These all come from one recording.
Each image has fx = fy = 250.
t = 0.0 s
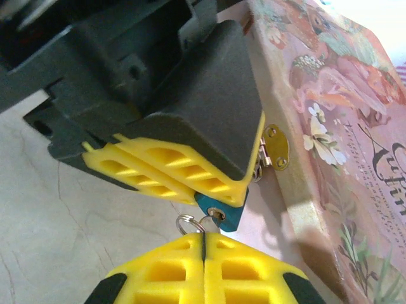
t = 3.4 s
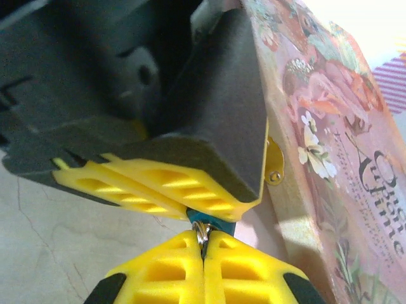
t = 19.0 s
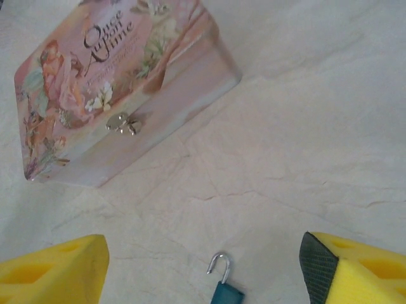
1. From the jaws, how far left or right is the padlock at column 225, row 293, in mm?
right by 20
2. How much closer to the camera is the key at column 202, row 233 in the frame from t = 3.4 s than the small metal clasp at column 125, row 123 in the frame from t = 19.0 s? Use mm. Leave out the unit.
150
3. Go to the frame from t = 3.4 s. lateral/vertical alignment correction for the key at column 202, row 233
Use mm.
left by 1; up by 9
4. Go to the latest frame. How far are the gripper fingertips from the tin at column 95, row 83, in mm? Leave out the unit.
213
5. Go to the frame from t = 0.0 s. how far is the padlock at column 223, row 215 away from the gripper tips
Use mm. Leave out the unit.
17
